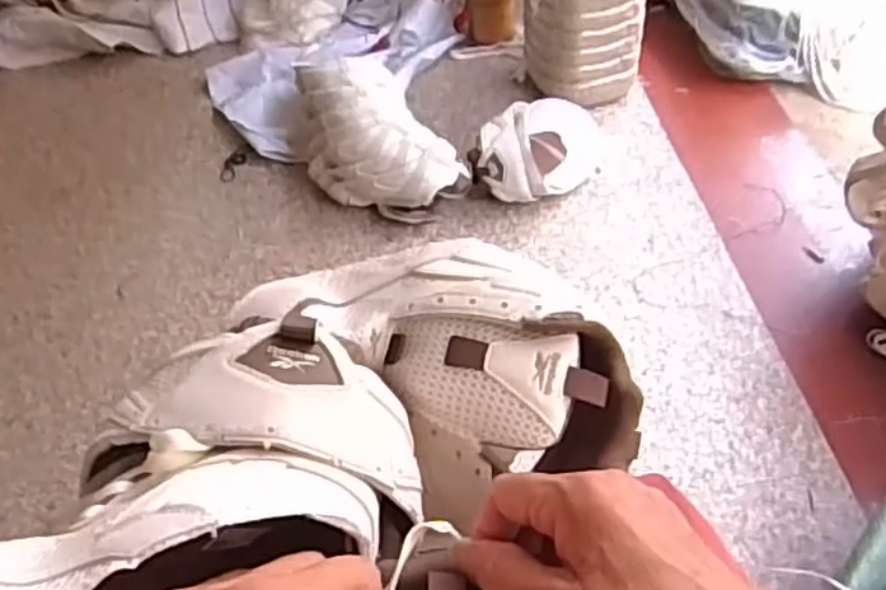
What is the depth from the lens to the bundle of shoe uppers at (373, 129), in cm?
128.9
